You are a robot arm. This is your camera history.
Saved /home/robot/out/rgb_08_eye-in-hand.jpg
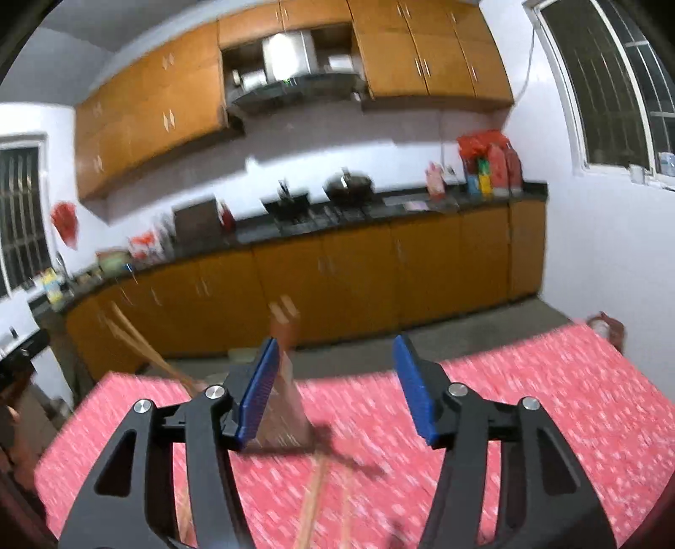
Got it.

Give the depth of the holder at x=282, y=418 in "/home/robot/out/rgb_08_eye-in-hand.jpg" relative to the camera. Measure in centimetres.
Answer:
28 centimeters, roughly.
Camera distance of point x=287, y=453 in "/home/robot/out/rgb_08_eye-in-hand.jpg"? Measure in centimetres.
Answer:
30 centimeters.
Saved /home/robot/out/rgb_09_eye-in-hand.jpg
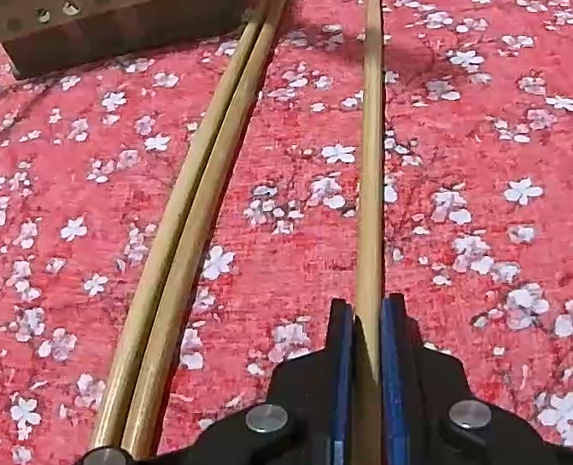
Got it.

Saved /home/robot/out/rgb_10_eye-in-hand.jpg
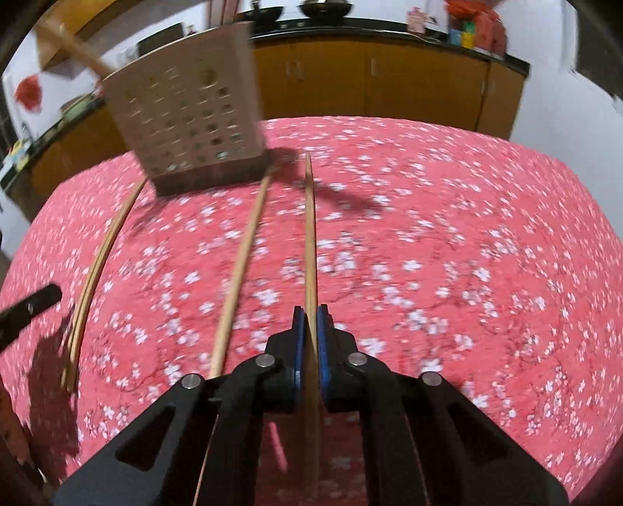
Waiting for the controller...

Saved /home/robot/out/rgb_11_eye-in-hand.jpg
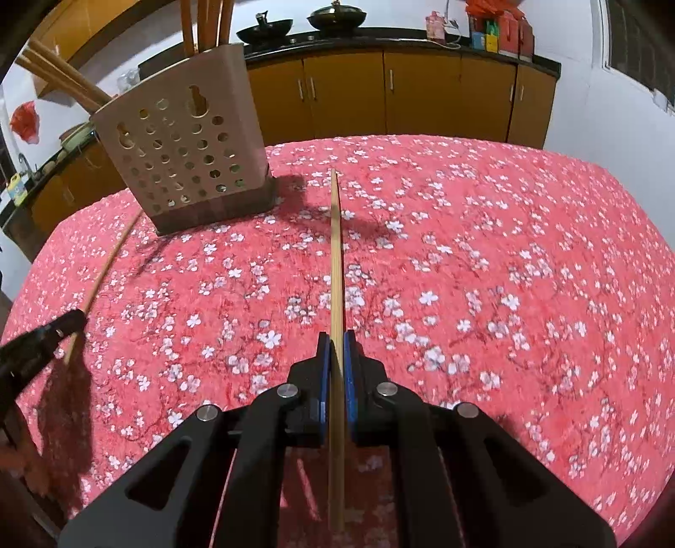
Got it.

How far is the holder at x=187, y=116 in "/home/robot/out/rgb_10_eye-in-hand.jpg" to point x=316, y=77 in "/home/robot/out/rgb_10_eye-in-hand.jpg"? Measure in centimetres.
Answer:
Roughly 119 centimeters in a straight line.
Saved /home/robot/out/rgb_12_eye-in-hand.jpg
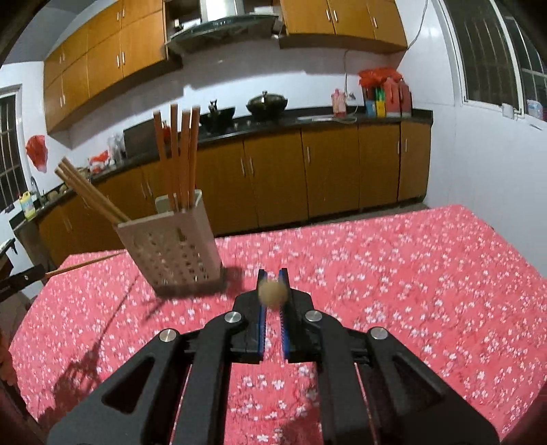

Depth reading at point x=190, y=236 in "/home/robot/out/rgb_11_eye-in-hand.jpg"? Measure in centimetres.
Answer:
21 centimeters.
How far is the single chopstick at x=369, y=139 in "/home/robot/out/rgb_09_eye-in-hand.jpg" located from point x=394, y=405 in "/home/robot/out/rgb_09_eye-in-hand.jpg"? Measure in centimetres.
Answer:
Roughly 10 centimeters.
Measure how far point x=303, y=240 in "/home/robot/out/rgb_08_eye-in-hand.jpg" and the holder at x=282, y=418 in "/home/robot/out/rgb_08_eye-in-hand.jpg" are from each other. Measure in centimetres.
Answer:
116 centimeters
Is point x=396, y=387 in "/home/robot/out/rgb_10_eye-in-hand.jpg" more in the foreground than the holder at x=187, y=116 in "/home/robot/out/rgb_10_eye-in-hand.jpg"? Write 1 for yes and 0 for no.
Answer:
1
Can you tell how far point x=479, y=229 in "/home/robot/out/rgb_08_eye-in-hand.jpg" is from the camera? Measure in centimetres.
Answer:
Point x=479, y=229 in "/home/robot/out/rgb_08_eye-in-hand.jpg" sits about 137 centimeters away.
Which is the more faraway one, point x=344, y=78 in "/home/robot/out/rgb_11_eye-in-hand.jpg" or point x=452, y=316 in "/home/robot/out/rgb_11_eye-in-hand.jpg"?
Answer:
Point x=344, y=78 in "/home/robot/out/rgb_11_eye-in-hand.jpg" sits farther back.
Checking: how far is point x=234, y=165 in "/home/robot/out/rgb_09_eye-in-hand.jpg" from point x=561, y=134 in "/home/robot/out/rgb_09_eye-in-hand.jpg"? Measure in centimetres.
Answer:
About 11 centimeters.
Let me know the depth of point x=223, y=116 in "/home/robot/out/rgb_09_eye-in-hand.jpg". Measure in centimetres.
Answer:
The camera is 18 centimeters from point x=223, y=116 in "/home/robot/out/rgb_09_eye-in-hand.jpg".
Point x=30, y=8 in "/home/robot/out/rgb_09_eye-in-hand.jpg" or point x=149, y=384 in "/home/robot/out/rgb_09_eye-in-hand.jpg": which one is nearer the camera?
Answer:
Point x=149, y=384 in "/home/robot/out/rgb_09_eye-in-hand.jpg" is in front.
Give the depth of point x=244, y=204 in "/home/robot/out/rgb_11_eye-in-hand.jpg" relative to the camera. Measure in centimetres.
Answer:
21 centimeters from the camera.
